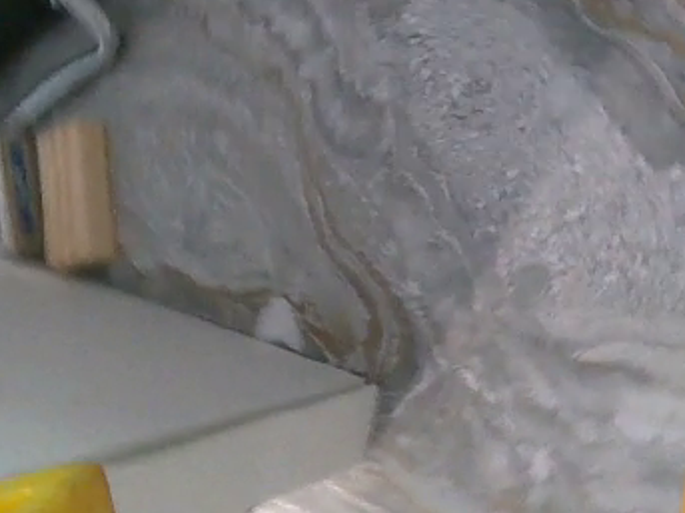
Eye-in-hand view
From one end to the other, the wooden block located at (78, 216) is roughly 63 mm.
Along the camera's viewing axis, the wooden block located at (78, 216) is 323 mm out.
